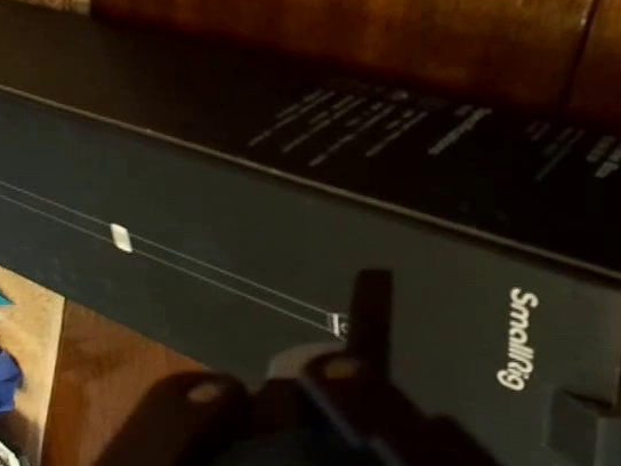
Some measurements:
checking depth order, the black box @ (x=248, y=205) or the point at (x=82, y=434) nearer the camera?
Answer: the black box @ (x=248, y=205)
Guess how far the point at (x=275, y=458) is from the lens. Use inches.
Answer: 4.5 inches
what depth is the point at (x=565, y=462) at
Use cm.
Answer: 20.1 centimeters
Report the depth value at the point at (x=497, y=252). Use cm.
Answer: 18.4 centimeters
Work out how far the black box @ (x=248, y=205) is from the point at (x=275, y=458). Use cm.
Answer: 12.1 centimeters
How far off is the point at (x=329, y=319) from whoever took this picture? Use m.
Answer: 0.231 meters
